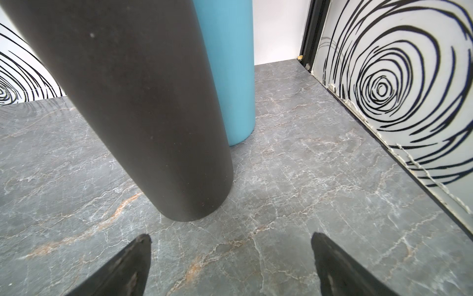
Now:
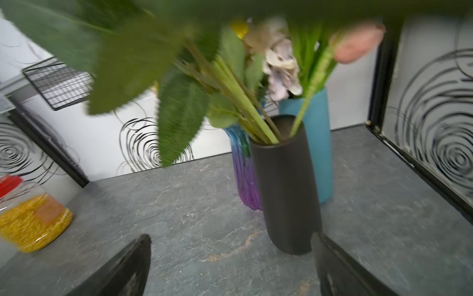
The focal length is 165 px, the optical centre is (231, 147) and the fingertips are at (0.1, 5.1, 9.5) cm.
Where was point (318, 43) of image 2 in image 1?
out of view
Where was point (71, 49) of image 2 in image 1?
out of view
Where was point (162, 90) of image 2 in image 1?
out of view
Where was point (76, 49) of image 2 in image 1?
out of view
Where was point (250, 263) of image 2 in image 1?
[114, 246]
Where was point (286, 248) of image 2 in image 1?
[176, 213]
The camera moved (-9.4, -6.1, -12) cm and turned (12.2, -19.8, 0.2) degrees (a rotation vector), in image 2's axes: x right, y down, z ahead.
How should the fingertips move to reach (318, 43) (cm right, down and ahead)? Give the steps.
Same point in image 1: out of view, so can't triangulate
Depth ~ 18.4 cm
Right of the camera ~ 9.7 cm
Down from the camera ~ -10.8 cm
Offset = (right, down, depth) - fingertips = (9.7, -10.8, 18.4) - (0.1, 5.1, 9.5) = (9.6, -15.9, 8.9) cm
Between the fingers? no
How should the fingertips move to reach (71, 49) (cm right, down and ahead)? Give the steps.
Same point in image 1: out of view, so can't triangulate
Depth ~ 8.1 cm
Right of the camera ~ -7.9 cm
Down from the camera ~ -4.4 cm
Offset = (right, down, depth) - fingertips = (-7.9, -4.4, 8.1) - (0.1, 5.1, 9.5) = (-8.0, -9.5, -1.4) cm
Between the fingers? no
